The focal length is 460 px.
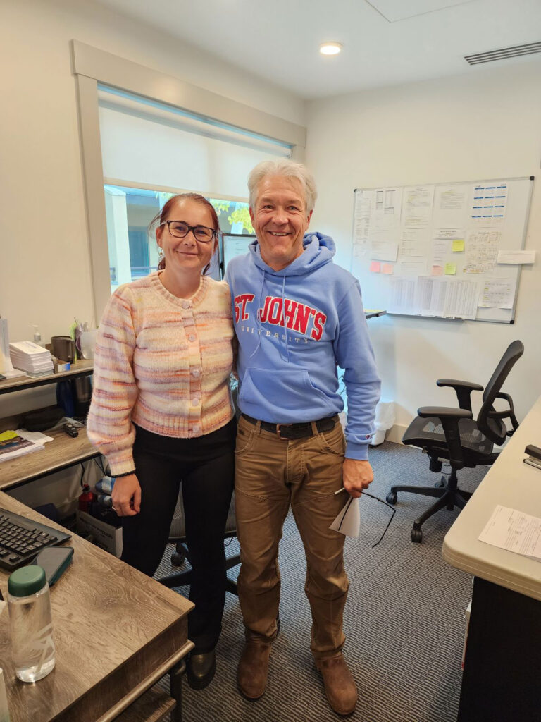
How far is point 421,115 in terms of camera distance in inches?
123

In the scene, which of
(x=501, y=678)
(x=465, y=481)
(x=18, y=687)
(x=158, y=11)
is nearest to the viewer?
(x=18, y=687)

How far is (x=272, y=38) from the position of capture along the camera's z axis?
2477mm

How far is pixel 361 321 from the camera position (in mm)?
1312

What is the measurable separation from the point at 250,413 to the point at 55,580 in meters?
0.62

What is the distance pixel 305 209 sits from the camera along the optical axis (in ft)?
4.24

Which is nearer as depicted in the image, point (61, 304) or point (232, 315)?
point (232, 315)

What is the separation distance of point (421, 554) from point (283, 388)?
60.1 inches

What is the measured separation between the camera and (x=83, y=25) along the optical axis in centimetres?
212

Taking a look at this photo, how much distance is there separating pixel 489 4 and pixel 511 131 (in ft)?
3.10

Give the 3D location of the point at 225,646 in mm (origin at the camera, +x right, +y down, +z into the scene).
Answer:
(-169, 1059, 1688)

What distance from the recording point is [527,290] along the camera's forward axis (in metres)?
2.95

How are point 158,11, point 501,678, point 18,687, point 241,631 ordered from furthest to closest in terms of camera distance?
point 158,11 > point 241,631 > point 501,678 > point 18,687

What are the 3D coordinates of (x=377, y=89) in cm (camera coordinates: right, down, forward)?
(77, -194, 326)

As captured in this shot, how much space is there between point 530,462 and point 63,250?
7.09 feet

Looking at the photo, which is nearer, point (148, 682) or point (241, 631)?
point (148, 682)

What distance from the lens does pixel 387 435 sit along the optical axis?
367 cm

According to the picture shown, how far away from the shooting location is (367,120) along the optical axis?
11.0 feet

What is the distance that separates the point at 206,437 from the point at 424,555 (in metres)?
1.56

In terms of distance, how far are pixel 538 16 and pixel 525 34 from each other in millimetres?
213

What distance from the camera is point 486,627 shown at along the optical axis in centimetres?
106

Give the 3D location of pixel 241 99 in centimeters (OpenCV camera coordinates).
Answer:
(-19, -172, 300)

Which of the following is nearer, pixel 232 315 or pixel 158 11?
pixel 232 315
